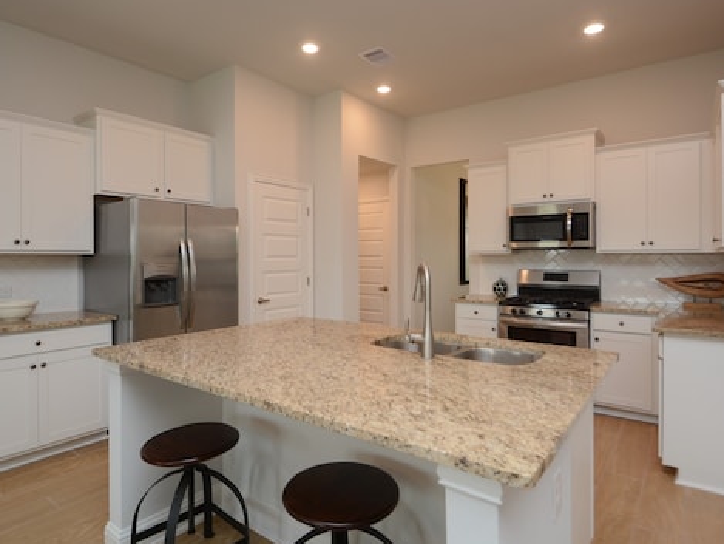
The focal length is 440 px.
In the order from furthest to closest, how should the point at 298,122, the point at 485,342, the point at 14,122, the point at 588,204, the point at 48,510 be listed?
the point at 298,122 > the point at 588,204 > the point at 14,122 > the point at 48,510 > the point at 485,342

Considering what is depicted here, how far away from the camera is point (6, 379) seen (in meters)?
2.79

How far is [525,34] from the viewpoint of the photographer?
3.31 m

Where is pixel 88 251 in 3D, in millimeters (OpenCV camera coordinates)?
(-2037, -159, 3354)

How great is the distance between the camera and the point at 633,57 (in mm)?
3690

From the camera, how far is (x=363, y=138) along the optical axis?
15.6ft

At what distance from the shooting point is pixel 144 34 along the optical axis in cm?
334

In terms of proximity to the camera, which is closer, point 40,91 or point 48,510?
point 48,510

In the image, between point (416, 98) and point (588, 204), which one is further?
point (416, 98)

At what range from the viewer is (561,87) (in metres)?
4.30

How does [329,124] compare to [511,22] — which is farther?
[329,124]

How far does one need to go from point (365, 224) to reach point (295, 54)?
251 centimetres

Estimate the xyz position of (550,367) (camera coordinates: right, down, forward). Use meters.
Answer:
(0.68, 0.34, 1.60)

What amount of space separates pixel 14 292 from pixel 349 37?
3.12 metres

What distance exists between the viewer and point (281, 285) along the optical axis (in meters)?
4.33

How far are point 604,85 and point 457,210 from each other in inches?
99.4

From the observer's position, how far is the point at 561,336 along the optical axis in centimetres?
373

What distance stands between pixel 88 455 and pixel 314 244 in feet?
8.55

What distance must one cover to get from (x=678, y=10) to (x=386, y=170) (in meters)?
3.23

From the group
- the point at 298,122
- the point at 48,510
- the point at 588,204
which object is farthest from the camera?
the point at 298,122

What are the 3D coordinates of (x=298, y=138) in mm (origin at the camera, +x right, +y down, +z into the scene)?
(-639, -1364, 4505)

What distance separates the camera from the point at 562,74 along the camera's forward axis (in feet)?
13.3

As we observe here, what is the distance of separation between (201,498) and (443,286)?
172 inches
